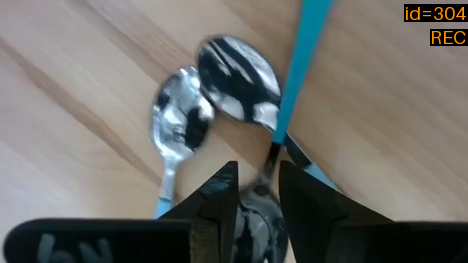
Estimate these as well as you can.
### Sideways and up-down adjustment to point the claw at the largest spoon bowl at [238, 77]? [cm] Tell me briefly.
Approximately 0.9 cm to the left and 4.4 cm up.

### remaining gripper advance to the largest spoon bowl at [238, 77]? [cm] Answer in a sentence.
I'd say 0.6 cm.

